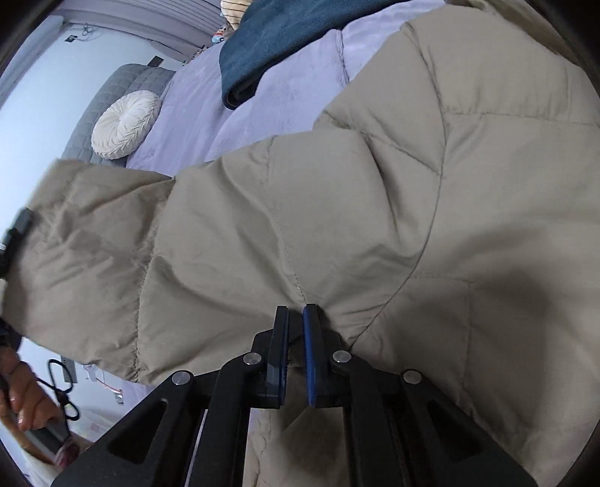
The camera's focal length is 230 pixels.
In this picture, how far from the camera is the point at (x=217, y=327) in inches? Answer in JSON.
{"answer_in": 5.3}
In this picture, how far from the camera is the beige puffer jacket at (x=337, y=209) in inches? Answer in JSON.
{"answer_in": 4.1}
In this picture, how far from the camera is the point at (x=205, y=192) in inches? Answer in JSON.
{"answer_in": 6.3}
In this picture, how far from the camera is the point at (x=233, y=264) in inches? Answer in JSON.
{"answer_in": 5.4}
In this picture, how far from the camera is the point at (x=389, y=291) in inches? Answer in JSON.
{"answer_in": 3.6}
In this picture, how far from the camera is the point at (x=206, y=305) in inches? Answer in JSON.
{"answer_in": 5.6}
please estimate depth for the point at (x=208, y=297)
I need it in inches. Answer in JSON.
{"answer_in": 5.6}
Let me know the depth of the point at (x=245, y=274). I need it in inches. Answer in JSON.
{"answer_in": 5.1}
